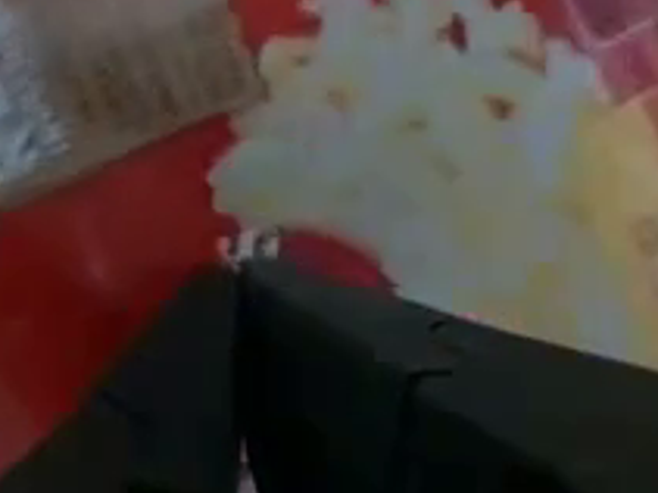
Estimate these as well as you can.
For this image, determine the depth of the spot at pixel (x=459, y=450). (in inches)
2.5

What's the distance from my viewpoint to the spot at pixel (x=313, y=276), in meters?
0.100

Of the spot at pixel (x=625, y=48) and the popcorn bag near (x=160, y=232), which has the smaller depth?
popcorn bag near (x=160, y=232)

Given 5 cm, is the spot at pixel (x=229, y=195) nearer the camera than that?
No.

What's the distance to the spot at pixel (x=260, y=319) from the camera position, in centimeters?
9.0

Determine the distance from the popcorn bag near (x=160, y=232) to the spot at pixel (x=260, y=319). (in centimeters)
2.7

